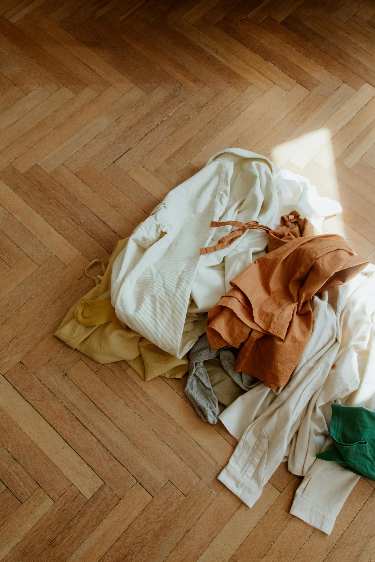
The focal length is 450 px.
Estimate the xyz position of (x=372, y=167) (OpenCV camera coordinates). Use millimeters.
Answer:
(610, -377, 1476)

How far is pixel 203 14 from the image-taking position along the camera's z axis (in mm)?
1703

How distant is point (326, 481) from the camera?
3.59ft

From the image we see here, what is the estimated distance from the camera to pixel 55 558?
1065 millimetres

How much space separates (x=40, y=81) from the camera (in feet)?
5.24

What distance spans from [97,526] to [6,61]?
1.57 m

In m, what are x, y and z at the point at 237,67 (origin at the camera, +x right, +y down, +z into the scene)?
(0.18, -0.78, 1.62)

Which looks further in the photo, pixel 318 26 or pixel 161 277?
pixel 318 26

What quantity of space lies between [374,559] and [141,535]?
1.83 ft

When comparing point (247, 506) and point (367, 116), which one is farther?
point (367, 116)

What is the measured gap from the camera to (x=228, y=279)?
1.17m

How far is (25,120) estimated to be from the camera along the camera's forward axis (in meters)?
1.54

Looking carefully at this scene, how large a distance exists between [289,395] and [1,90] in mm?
1413

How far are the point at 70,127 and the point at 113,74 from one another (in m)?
0.27

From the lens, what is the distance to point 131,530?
42.9 inches

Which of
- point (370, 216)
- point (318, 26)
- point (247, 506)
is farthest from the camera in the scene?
point (318, 26)

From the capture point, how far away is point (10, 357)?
49.2 inches

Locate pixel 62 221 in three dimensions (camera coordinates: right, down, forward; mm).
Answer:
(-395, -189, 1408)

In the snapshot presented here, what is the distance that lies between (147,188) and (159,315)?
51 centimetres

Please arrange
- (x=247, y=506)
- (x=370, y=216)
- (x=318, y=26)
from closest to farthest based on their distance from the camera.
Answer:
(x=247, y=506) → (x=370, y=216) → (x=318, y=26)

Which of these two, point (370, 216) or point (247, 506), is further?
point (370, 216)

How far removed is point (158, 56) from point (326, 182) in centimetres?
77

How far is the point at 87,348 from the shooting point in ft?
4.03
